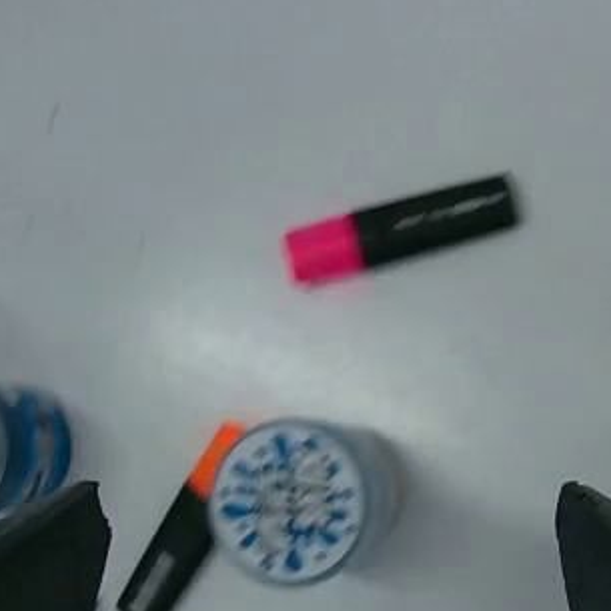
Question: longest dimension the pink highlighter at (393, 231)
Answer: 10.4 centimetres

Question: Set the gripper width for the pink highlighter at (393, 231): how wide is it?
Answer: 2.5 centimetres

